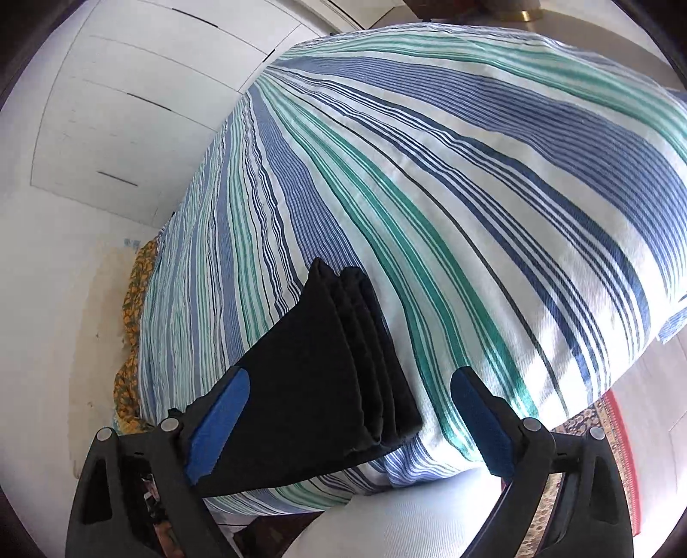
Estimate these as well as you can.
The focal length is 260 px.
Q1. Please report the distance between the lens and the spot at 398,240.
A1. About 0.189 meters from the camera.

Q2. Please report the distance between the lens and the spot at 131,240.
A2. About 1.801 meters from the camera.

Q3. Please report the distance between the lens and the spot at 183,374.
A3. About 0.549 meters from the camera.

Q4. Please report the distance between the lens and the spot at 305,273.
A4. About 0.266 meters from the camera.

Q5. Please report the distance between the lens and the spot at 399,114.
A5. About 0.223 meters from the camera.

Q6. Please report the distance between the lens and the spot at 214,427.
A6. About 0.071 meters from the camera.

